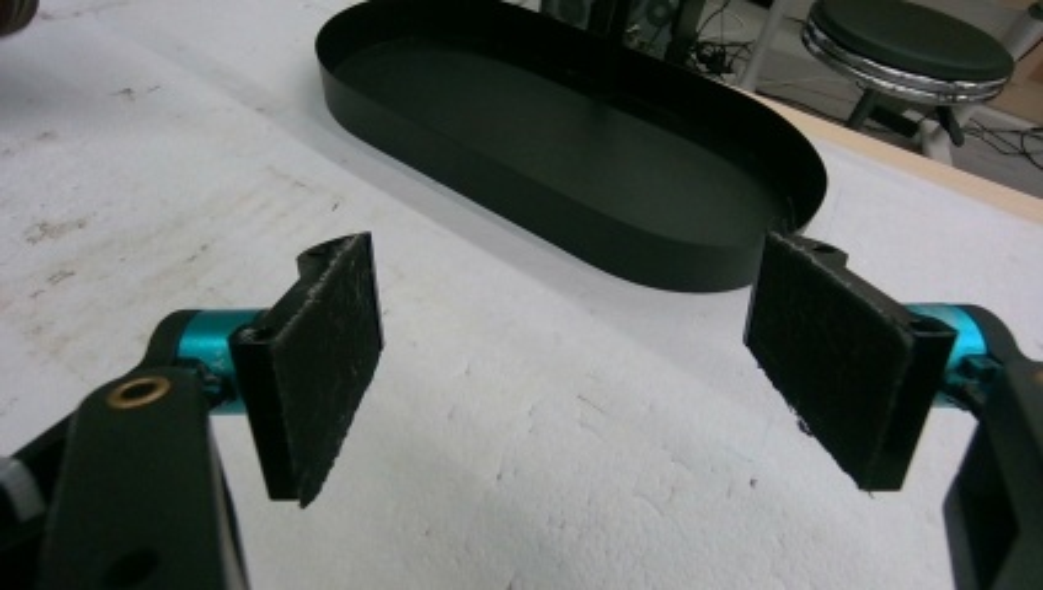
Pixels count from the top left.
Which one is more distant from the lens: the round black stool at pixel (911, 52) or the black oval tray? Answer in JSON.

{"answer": "round black stool"}

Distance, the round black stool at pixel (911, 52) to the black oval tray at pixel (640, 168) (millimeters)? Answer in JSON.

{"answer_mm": 778}

